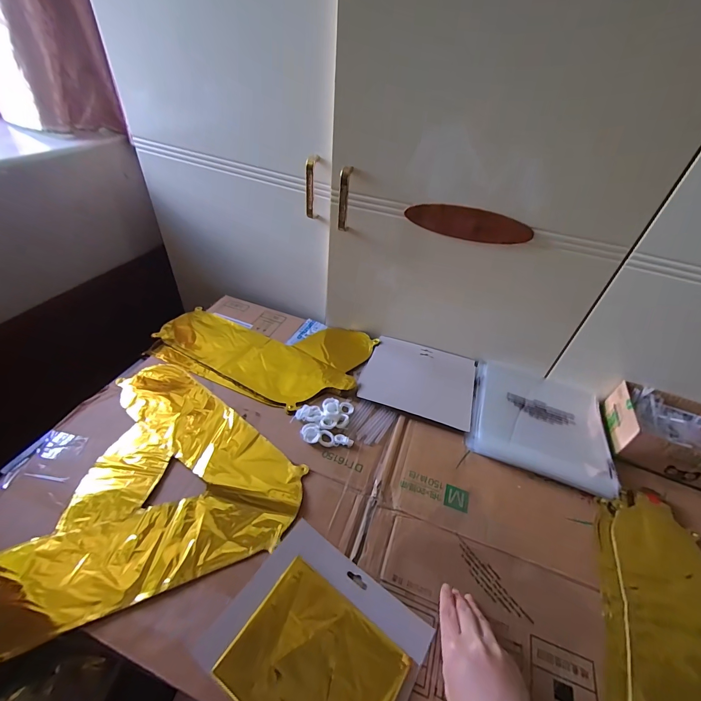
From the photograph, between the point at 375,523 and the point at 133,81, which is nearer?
the point at 375,523

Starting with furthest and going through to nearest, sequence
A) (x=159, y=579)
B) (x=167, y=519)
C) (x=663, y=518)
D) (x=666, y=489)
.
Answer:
(x=666, y=489)
(x=663, y=518)
(x=167, y=519)
(x=159, y=579)

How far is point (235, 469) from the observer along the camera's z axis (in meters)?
0.488

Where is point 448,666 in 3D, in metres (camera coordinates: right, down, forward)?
(0.092, 0.296, 0.323)

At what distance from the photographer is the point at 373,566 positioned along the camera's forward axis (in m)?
0.424

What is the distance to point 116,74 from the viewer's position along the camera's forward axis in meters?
0.724

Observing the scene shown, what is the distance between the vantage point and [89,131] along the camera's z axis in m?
0.928

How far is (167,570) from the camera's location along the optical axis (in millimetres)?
397

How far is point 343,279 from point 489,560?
0.517 m

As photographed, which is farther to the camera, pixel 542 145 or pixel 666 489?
pixel 542 145

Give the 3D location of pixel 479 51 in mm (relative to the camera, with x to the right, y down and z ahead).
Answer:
(221, -514, 593)

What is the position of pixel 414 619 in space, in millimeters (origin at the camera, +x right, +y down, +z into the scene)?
(73, 304, 390)

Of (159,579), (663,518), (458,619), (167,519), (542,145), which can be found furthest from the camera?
(542,145)

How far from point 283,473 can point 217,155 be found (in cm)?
88.4

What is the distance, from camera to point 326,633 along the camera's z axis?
35.8 cm

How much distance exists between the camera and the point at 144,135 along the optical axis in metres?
0.809

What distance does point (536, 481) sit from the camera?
0.529 meters

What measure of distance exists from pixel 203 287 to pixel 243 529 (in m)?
0.795

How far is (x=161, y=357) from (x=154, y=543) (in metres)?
0.347

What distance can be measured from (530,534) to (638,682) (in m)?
0.156

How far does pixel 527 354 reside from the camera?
674mm

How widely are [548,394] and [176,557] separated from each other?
646 mm

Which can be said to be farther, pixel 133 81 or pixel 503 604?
pixel 133 81
